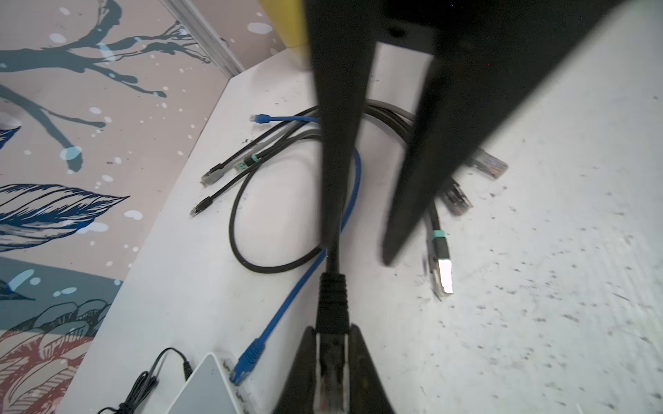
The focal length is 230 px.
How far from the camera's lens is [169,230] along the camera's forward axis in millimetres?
407

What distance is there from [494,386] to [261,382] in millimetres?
177

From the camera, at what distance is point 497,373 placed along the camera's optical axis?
137 millimetres

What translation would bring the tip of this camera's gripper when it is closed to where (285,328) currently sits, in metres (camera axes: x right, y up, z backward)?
(-0.040, -0.059, -0.122)

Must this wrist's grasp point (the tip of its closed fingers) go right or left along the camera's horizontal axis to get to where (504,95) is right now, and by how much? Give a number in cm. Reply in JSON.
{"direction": "right", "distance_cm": 3.5}

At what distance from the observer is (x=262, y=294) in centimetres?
24.7

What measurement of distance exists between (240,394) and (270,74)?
0.529 m

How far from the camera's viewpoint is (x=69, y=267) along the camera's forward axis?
383 millimetres

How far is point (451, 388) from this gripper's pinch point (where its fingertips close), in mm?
107

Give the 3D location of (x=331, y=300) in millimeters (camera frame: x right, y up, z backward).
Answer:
(1, -36, -92)

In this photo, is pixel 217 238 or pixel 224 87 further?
pixel 224 87

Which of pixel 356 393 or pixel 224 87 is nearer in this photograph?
pixel 356 393

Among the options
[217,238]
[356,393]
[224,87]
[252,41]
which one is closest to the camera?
[356,393]

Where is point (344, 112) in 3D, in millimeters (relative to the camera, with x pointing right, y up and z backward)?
(3, 19, -53)

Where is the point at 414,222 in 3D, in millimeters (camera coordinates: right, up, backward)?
(23, -5, -64)

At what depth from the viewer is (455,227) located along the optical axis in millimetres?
186

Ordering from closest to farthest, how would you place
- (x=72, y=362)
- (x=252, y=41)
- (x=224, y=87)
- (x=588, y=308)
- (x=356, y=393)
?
(x=356, y=393) < (x=588, y=308) < (x=72, y=362) < (x=252, y=41) < (x=224, y=87)

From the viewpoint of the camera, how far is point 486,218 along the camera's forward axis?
17.9cm

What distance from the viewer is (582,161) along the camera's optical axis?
0.166 metres

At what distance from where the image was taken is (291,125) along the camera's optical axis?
375 millimetres

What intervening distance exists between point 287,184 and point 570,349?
281 mm

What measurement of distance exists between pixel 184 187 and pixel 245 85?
0.895 feet

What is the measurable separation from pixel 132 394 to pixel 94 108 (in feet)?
1.515

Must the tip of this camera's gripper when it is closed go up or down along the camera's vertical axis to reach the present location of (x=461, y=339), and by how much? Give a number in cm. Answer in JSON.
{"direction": "down", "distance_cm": 3.4}

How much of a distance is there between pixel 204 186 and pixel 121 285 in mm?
235

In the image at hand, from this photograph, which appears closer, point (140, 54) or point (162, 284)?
point (162, 284)

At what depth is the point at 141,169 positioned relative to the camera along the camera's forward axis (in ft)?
1.589
